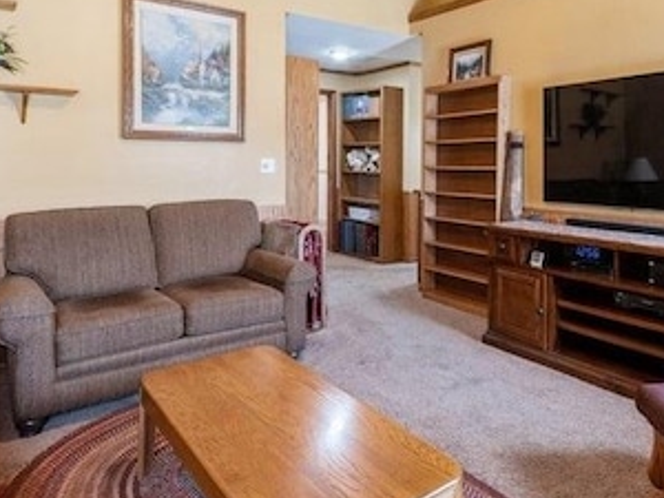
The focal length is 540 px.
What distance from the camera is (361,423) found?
5.50ft

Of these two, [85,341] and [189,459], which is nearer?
[189,459]

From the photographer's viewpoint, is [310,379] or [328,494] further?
[310,379]

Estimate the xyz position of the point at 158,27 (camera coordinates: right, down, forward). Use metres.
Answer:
(-1.14, -1.50, 3.49)

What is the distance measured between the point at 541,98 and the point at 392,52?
2.18 m

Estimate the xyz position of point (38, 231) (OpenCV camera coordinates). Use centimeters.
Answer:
(-152, -13, 296)

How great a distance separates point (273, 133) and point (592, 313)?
8.27 feet

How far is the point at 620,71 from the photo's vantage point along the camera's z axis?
325cm

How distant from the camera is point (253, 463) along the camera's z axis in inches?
58.6

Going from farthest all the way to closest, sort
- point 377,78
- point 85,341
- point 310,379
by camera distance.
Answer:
point 377,78, point 85,341, point 310,379

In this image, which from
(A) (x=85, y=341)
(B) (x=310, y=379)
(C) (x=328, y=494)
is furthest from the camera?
(A) (x=85, y=341)

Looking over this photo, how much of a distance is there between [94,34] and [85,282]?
1.54m

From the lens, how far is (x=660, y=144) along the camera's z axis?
2.92 meters

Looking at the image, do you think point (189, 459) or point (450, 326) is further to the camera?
point (450, 326)

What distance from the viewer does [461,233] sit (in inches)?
183

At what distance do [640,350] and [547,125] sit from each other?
1638 millimetres

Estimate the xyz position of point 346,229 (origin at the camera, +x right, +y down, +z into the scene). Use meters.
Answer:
(0.22, -0.32, 6.85)

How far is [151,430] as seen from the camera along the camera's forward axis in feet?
6.84

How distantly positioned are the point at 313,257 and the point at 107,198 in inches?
54.4

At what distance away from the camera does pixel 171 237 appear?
3.31 metres

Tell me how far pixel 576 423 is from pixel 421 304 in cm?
210

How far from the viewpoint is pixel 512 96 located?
3.99 m

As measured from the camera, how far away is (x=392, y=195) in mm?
6204
